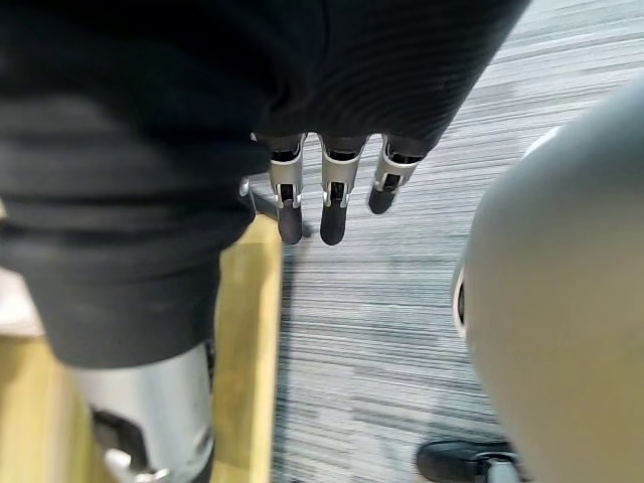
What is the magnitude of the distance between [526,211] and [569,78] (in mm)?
574

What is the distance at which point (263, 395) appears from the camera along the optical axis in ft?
1.80

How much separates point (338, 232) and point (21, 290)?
9.24 inches

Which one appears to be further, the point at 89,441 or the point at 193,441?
the point at 89,441

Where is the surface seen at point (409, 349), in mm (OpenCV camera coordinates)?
(175, 177, 555)

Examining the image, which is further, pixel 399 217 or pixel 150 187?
pixel 399 217

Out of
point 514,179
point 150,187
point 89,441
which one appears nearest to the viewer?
point 150,187

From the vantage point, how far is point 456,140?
0.56 meters

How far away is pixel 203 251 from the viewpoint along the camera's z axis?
0.180 feet

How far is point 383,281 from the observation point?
589 millimetres

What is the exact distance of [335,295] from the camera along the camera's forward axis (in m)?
0.62

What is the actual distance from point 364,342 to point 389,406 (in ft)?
0.39

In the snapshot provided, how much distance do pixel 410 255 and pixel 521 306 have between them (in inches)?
17.91

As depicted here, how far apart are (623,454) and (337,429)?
22.25 inches

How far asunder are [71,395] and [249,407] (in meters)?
0.34

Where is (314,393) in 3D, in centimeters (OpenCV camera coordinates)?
(0.2, 28.7, 61.7)

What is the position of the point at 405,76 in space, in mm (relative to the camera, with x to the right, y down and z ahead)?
(16, -31, 54)

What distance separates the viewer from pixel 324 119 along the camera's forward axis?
0.07 meters

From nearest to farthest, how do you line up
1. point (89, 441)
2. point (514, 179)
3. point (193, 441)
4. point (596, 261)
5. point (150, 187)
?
1. point (150, 187)
2. point (193, 441)
3. point (596, 261)
4. point (514, 179)
5. point (89, 441)

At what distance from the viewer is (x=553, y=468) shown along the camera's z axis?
11.6 centimetres

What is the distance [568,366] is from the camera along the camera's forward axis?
0.11m

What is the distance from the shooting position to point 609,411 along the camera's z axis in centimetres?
10.2
